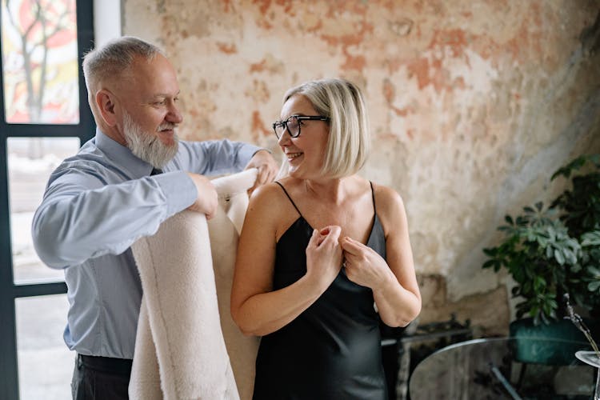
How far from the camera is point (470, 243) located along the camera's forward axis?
332 cm

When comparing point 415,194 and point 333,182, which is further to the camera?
point 415,194

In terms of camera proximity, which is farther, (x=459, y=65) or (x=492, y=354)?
(x=459, y=65)

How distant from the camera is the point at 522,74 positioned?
3244mm

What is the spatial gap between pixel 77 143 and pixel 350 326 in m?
1.74

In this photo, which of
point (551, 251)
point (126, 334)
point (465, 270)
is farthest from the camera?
point (465, 270)

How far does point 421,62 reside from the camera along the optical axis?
2.96m

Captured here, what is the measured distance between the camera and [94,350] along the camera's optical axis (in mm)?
1421

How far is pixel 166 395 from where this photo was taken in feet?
3.90

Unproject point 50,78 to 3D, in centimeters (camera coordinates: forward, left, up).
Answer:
(250, 119, 58)

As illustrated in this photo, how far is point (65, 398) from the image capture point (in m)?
2.72

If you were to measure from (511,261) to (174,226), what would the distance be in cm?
230

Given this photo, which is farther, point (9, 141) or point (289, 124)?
point (9, 141)

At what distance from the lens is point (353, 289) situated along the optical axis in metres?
1.55

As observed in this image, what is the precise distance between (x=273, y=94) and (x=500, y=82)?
1.47 meters

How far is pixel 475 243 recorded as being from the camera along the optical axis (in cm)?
333

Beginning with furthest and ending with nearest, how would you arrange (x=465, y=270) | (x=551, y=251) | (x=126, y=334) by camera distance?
1. (x=465, y=270)
2. (x=551, y=251)
3. (x=126, y=334)

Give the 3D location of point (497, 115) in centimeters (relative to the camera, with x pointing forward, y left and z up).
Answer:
(322, -121, 52)

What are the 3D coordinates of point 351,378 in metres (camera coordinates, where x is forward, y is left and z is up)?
(1.55, -0.15, -0.53)

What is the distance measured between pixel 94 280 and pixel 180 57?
135cm

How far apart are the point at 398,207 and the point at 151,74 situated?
0.82m

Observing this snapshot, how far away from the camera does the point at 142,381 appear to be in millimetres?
1235

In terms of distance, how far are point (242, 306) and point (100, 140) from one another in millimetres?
603
